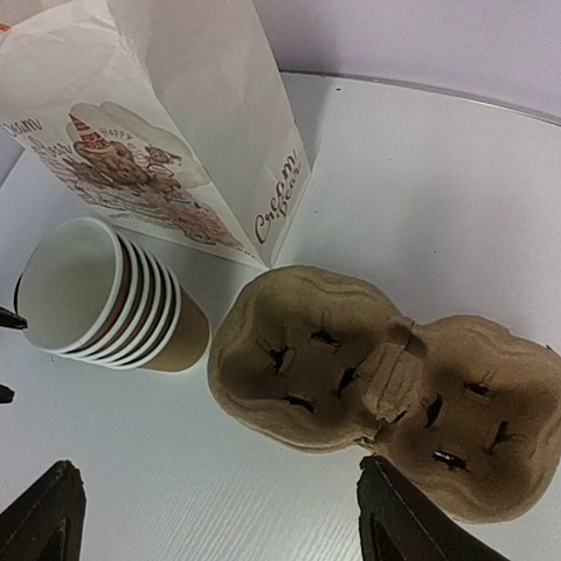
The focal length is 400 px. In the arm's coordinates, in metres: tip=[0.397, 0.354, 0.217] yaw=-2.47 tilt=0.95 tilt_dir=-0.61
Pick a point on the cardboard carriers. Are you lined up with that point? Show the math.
Cardboard carriers: pixel (382, 387)
Spot straight below the gripper: (328, 460)
Error right in the image ≈ 0.043 m
Error up in the image ≈ 0.037 m
Image right, in the arm's axes = (cos(yaw), sin(yaw)) = (cos(-2.47), sin(-2.47)) = (-0.783, -0.622)
Image up, in the arm's axes = (-sin(yaw), cos(yaw)) = (0.622, -0.783)
Move = error right * image right + error up * image up = 0.043 * (-0.783, -0.622) + 0.037 * (0.622, -0.783) = (-0.011, -0.056) m
Target = tip + move = (0.397, 0.354) + (-0.011, -0.056) = (0.386, 0.298) m
Distance to move = sqrt((-0.011)^2 + (-0.056)^2) = 0.057 m
Lined up (within 0.02 m)? 0.057 >= 0.02, so no
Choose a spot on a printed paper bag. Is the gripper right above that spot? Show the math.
Printed paper bag: pixel (161, 130)
Spot straight below the gripper: (328, 460)
Error right in the image ≈ -0.048 m
Error up in the image ≈ 0.173 m
Image right, in the arm's axes = (cos(yaw), sin(yaw)) = (cos(-2.47), sin(-2.47)) = (-0.783, -0.622)
Image up, in the arm's axes = (-sin(yaw), cos(yaw)) = (0.622, -0.783)
Move = error right * image right + error up * image up = -0.048 * (-0.783, -0.622) + 0.173 * (0.622, -0.783) = (0.145, -0.106) m
Target = tip + move = (0.397, 0.354) + (0.145, -0.106) = (0.542, 0.248) m
Distance to move = sqrt(0.145^2 + (-0.106)^2) = 0.180 m
Lined up (within 0.02 m)? 0.180 >= 0.02, so no
